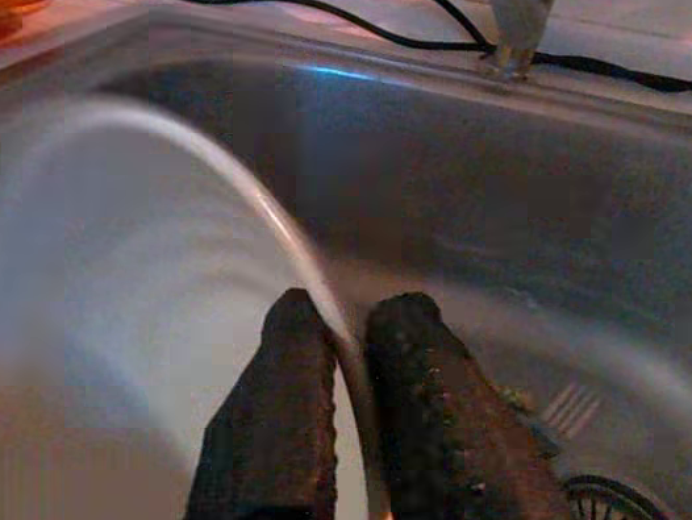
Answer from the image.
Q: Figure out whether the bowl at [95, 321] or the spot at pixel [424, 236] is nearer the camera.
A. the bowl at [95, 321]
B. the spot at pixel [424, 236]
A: A
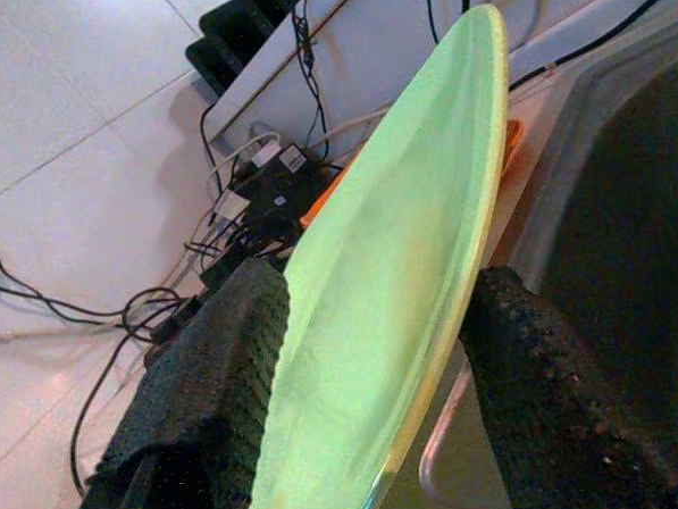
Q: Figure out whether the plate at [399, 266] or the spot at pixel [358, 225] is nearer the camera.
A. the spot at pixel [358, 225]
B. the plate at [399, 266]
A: B
